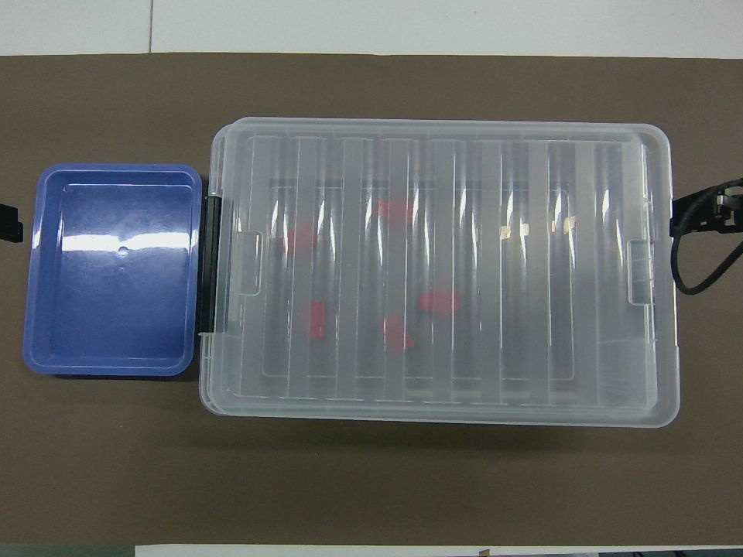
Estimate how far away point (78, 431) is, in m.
0.82
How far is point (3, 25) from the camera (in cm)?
91.9
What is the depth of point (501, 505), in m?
0.82
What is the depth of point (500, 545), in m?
0.81
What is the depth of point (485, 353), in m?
0.67
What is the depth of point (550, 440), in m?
0.83
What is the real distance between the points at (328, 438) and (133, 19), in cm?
78.0
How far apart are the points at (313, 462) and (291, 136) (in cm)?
48.9
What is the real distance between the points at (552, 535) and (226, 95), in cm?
87.7
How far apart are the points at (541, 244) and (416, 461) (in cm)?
38.7
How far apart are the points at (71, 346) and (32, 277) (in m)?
0.12
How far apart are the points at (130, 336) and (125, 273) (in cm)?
10.1
